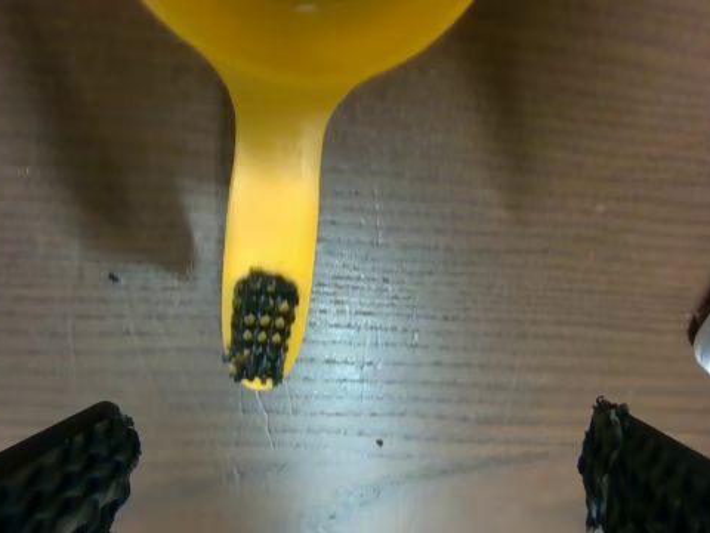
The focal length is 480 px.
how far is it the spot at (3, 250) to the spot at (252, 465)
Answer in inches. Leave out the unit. 3.9
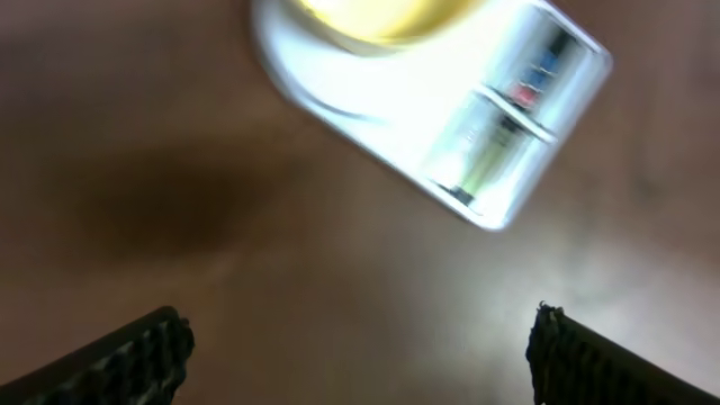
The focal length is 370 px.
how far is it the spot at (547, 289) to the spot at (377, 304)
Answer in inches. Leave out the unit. 4.8
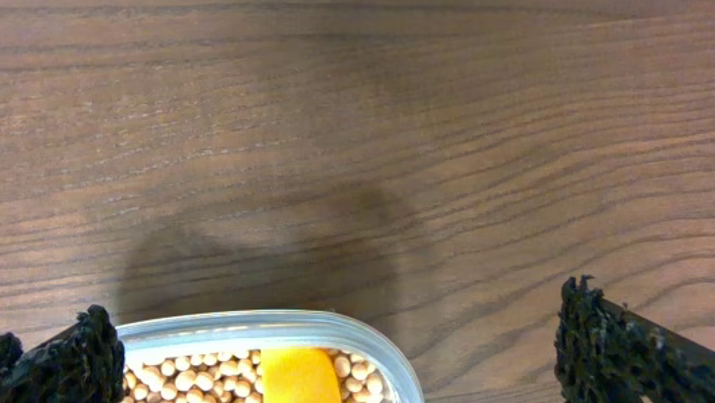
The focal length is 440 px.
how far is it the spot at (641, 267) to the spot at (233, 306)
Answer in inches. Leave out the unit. 8.7
